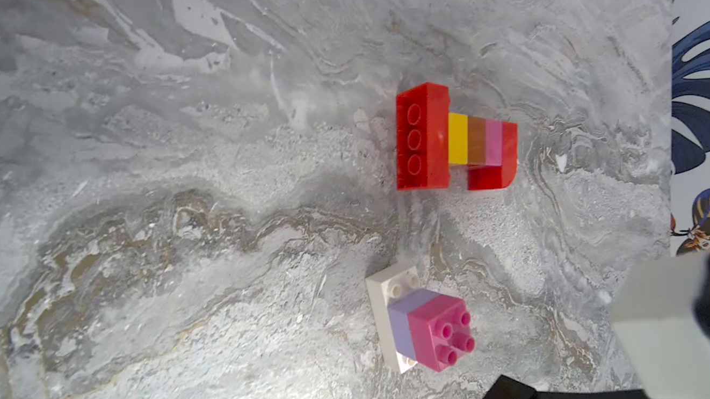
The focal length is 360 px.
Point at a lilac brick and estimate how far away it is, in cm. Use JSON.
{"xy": [418, 298], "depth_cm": 23.9}
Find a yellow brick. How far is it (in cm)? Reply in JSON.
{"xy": [457, 121], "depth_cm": 24.4}
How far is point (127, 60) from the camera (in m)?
0.17
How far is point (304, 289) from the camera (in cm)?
22.7
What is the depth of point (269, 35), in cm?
20.7
